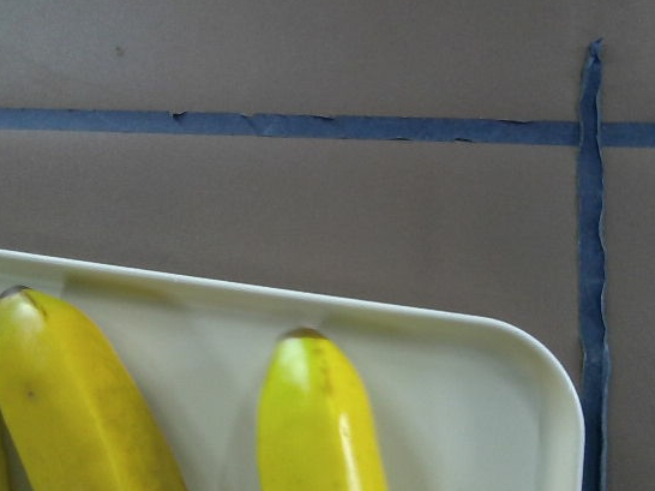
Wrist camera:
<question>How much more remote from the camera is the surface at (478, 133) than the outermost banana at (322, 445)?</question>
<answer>Close to 5.8 cm.</answer>
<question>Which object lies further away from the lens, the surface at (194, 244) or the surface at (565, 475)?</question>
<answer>The surface at (194, 244) is the more distant one.</answer>
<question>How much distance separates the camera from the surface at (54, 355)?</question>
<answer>The camera is 18.3 cm from the surface at (54, 355).</answer>
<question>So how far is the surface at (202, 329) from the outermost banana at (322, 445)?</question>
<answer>They're about 7.4 cm apart.</answer>
